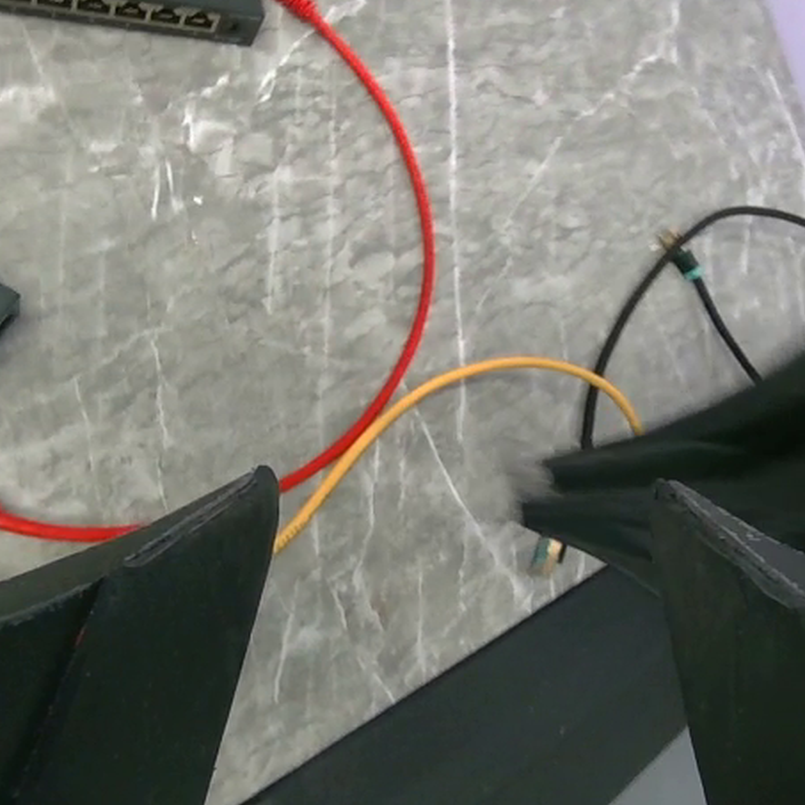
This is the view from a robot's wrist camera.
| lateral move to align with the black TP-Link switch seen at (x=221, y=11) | left: 12 centimetres |
